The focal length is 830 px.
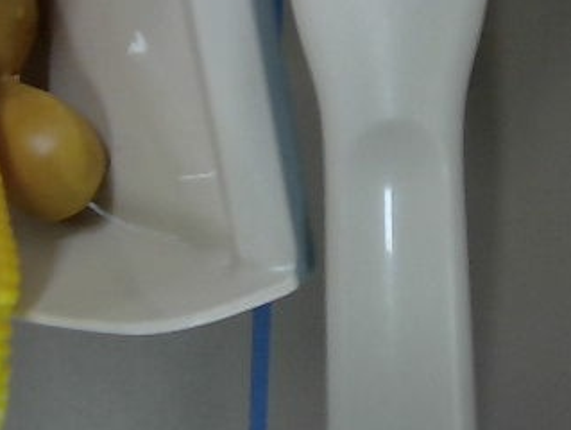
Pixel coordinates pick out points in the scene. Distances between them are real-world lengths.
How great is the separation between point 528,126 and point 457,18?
0.589 ft

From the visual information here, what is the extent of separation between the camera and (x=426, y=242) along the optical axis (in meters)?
0.124

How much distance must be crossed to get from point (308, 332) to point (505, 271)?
0.100m

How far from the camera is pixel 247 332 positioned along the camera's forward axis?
393 mm

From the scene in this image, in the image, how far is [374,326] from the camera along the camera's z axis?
0.126m

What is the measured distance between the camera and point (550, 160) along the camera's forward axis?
0.954 feet

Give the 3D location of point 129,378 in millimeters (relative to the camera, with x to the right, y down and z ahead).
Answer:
(-81, 86, 448)

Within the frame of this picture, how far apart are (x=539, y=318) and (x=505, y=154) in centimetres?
6.2

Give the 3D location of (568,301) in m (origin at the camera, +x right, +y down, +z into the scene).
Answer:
(0.103, 0.031, 0.298)

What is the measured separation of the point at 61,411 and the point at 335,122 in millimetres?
402

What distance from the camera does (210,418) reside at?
0.419m

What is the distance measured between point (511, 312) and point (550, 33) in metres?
0.105

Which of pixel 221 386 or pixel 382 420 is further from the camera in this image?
pixel 221 386

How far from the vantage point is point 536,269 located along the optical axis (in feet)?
0.993

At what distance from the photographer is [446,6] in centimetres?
12.3

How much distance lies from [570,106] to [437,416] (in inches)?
7.44

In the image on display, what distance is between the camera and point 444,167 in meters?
0.124

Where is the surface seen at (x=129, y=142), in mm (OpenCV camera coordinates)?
(-51, -24, 272)

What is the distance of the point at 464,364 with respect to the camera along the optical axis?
0.125 m
